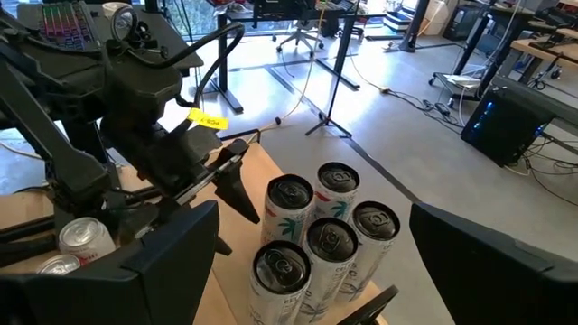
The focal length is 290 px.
What's the straight-line gap from fingertip to the tall silver printed beverage can at (280, 279)? A rough figure will do. Approximately 174 millimetres.
Relative move from jaws to the black-topped can at (374, 221)? A rough figure will do. 77 millimetres right, 120 millimetres down and 184 millimetres forward to reach the black-topped can at (374, 221).
